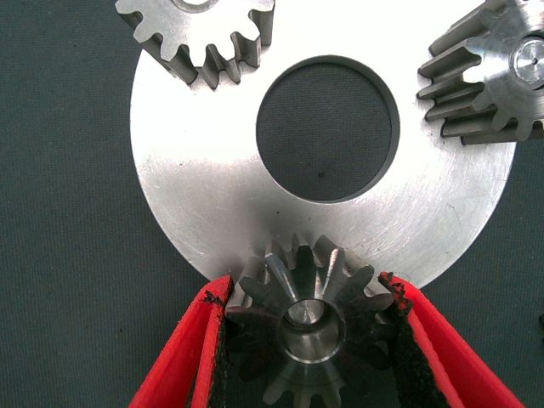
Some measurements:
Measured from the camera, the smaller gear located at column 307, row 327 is 8 centimetres away.
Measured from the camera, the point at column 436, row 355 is 7 centimetres away.
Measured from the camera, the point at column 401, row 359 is 8 centimetres away.
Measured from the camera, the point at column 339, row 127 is 12 centimetres away.
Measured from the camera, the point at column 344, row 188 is 12 centimetres away.
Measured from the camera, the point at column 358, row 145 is 12 centimetres away.
